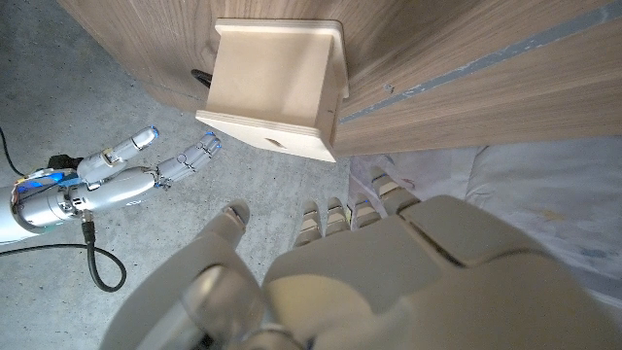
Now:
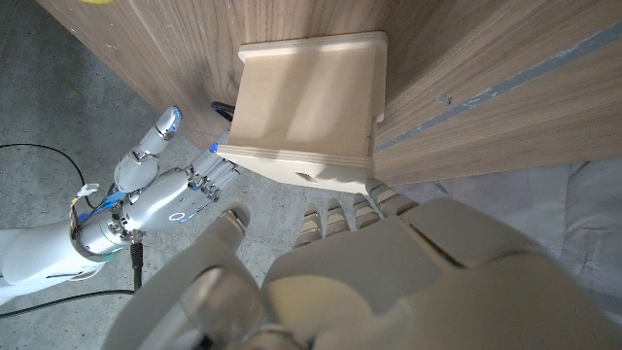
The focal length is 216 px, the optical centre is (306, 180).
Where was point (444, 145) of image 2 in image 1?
[391, 124]
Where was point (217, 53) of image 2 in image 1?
[195, 21]
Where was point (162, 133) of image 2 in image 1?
moved
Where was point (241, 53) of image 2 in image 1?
[217, 27]
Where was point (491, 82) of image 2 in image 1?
[420, 80]
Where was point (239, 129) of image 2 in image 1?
[215, 97]
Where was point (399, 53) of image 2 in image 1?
[354, 49]
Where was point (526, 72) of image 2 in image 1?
[441, 77]
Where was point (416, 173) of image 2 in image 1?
[371, 146]
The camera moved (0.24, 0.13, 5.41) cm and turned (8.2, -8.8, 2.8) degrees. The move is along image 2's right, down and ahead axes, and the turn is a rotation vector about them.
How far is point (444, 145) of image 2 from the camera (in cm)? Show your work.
Match in image 1: (391, 124)
Lens distortion: small
Corrected for the turn = (391, 124) rotated by (-8.2, 8.8, -2.8) degrees = (427, 148)
Parallax in x = 427 − 444 = -17 px
Pixels from centre = 427 − 306 = 121 px
Depth = (focal length × move right − pixels from centre × move ahead) / parallax = (216 × 0.24 − 121 × 5.41) / (-17) = (51.84 − 654.61) / (-17) = -602.77 / (-17) = 35.5 cm
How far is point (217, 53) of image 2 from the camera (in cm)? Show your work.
Match in image 1: (195, 21)
Lens distortion: small, but non-square pixels can throw off triangulation
Depth by eye ≈ 23.5 cm
